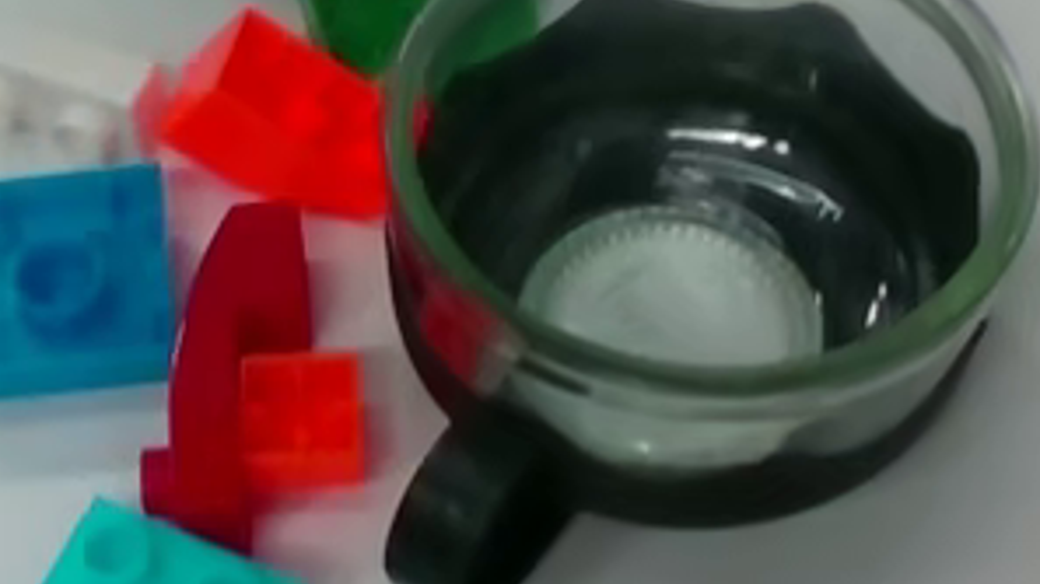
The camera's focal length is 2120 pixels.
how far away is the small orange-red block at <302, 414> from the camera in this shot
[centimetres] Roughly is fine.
28cm
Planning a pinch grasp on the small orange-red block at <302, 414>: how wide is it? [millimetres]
16mm
